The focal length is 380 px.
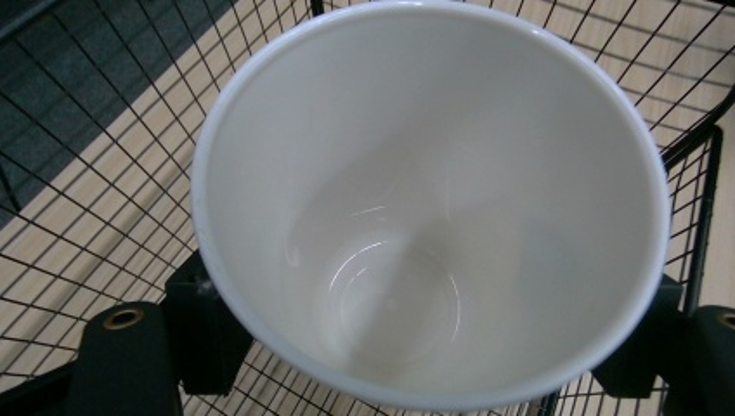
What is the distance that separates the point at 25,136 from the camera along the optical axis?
949 mm

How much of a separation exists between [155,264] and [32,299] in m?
0.075

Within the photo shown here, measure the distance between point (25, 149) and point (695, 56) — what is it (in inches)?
50.63

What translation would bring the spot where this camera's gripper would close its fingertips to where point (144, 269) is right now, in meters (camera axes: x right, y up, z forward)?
(-0.151, -0.031, 0.124)

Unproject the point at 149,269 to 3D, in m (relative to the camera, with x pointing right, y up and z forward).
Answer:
(-0.140, -0.039, 0.241)

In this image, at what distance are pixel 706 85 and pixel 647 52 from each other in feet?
0.172

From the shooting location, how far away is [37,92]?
108.3 centimetres

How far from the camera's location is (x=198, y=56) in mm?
335

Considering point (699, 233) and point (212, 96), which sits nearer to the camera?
point (699, 233)

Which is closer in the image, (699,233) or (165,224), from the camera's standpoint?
(699,233)

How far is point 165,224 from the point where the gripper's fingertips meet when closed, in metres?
0.204

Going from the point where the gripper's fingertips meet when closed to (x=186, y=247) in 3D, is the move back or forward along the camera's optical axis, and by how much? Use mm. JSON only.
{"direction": "forward", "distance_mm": 132}

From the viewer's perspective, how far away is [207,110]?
0.303 m

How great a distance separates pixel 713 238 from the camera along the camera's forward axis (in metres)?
0.245

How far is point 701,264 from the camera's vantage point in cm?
12.8

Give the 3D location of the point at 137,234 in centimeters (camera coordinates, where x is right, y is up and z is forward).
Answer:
(-15.5, -1.8, 25.2)

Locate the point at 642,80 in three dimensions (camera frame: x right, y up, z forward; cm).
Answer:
(22.8, 10.6, 31.0)

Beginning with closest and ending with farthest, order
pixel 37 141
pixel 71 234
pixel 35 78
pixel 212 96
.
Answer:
pixel 71 234
pixel 212 96
pixel 37 141
pixel 35 78

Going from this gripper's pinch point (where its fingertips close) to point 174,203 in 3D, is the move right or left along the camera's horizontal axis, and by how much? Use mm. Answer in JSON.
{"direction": "left", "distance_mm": 145}

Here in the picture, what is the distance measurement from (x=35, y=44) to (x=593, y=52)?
1603 mm

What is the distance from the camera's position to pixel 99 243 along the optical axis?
0.249 meters

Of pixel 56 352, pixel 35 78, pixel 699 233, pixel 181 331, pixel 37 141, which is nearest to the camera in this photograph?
pixel 181 331

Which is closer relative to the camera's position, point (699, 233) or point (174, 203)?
point (699, 233)

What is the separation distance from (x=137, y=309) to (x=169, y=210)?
0.217 metres

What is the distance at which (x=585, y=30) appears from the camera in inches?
13.38

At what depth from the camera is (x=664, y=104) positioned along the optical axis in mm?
298
